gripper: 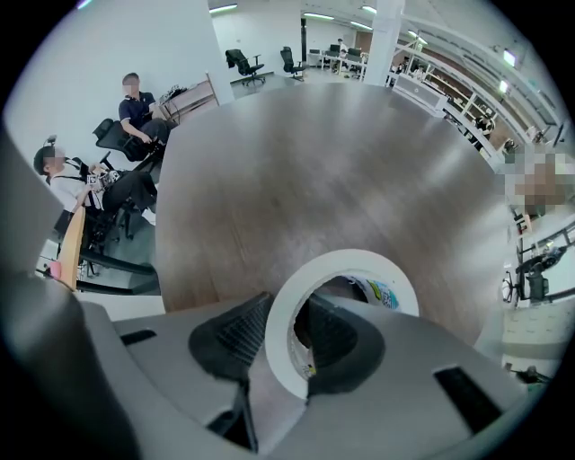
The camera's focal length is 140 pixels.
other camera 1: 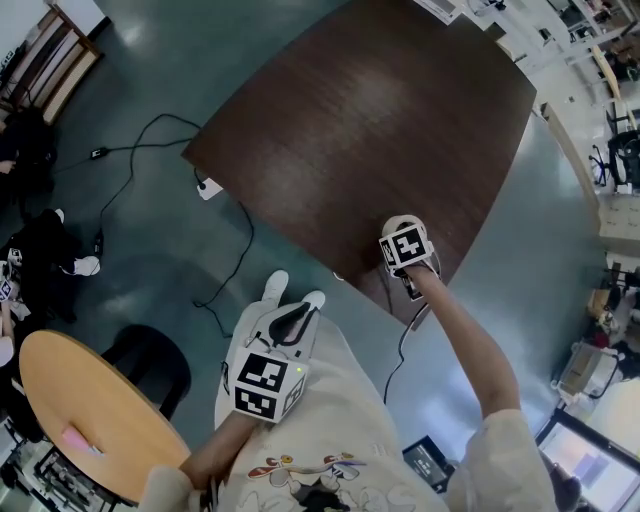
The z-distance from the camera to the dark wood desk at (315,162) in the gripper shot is 20.1cm.
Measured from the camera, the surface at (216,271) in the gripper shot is 14.6cm away.
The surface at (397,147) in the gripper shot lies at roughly 21.7cm from the camera.
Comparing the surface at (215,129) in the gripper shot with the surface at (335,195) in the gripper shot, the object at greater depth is the surface at (215,129) in the gripper shot.
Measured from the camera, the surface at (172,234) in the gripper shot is 16.6cm away.
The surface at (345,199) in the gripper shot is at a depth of 17.2cm.
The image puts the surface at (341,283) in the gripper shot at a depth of 12.1cm.
